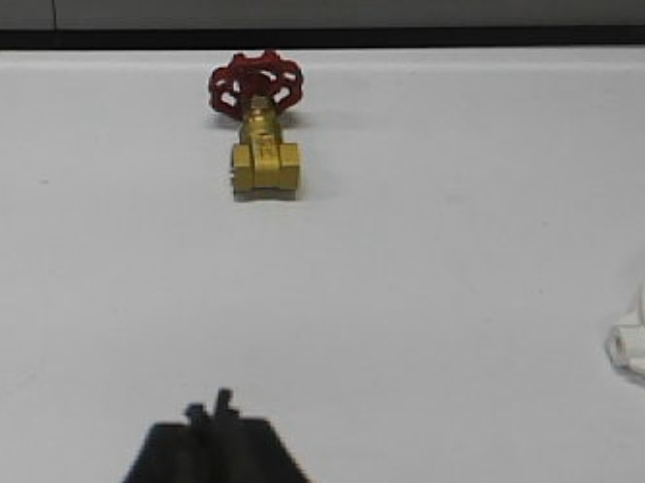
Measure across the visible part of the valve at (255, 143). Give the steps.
Real size: about 7.3 cm
Edges: (255, 56), (255, 194)
Size in the image = 194 - 56 = 138 px
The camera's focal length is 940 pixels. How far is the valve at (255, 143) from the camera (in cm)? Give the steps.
Distance from the camera = focal length * real size / size in the image = 940 * 7.3 / 138 = 49.7 cm
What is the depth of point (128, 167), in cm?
50.6
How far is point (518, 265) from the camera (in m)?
0.464
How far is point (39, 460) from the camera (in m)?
0.382
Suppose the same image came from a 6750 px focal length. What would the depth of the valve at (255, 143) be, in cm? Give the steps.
Distance from the camera = focal length * real size / size in the image = 6750 * 7.3 / 138 = 357.1 cm
